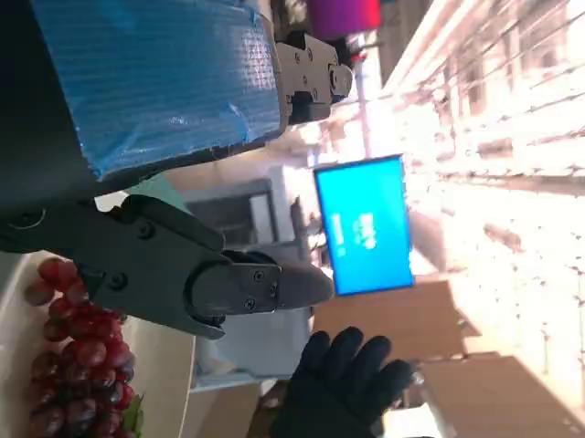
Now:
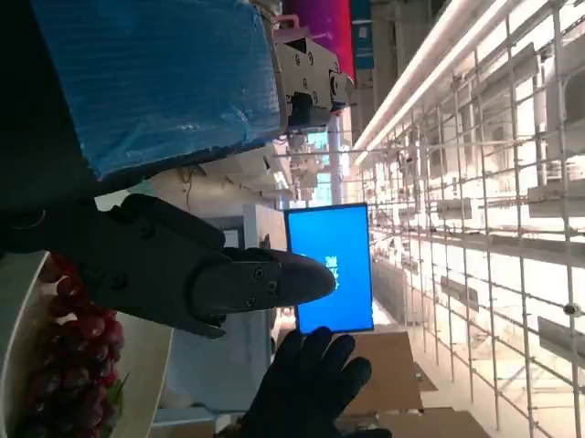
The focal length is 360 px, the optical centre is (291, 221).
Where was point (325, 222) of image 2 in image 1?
[357, 179]
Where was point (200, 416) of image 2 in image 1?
[245, 379]
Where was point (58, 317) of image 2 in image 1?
[56, 341]
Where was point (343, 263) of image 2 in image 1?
[377, 220]
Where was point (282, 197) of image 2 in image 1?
[313, 151]
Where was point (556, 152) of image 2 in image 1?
out of view
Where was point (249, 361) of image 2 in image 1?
[288, 327]
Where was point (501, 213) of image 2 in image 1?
[549, 150]
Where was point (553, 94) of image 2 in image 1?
out of view
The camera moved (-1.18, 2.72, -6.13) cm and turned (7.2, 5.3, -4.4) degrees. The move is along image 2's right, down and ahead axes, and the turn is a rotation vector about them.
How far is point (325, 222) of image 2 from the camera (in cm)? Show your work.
In image 1: (357, 179)
Lens distortion: small
Without the rotation = (357, 179) rotated by (-7.2, -5.3, 4.4) degrees = (324, 228)
Shift in y = 228 - 222 = 6 px, too small to triangulate
Estimated depth ~ 155.8 cm
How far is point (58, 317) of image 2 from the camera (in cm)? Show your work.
In image 1: (56, 341)
Lens distortion: small
Without the rotation = (56, 341) rotated by (-7.2, -5.3, 4.4) degrees = (-21, 382)
Shift in x = -21 - 58 = -79 px
Pixels from centre = -21 - 291 = -312 px
Depth = (focal length * move right - pixels from centre * move ahead) / shift = (360 * (-1.18) - (-312) * (-6.13)) / (-79) = (-424.8 - 1912.56) / (-79) = -2337.36 / (-79) = 29.6 cm
